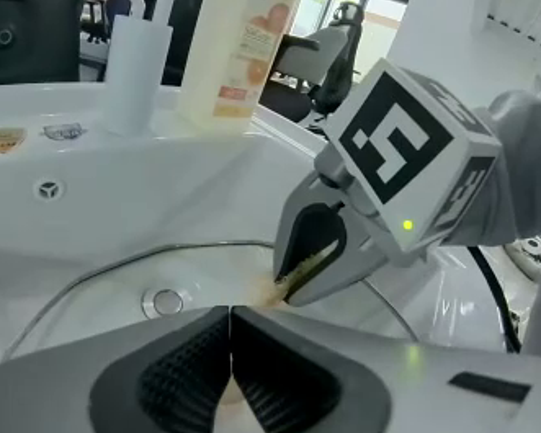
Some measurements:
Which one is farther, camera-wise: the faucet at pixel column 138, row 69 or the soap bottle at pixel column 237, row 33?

The soap bottle

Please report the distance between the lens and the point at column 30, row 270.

17.3 cm

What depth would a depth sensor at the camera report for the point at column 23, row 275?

16.8 cm

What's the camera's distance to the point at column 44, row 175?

15.5 cm

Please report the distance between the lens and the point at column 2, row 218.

13.7 cm

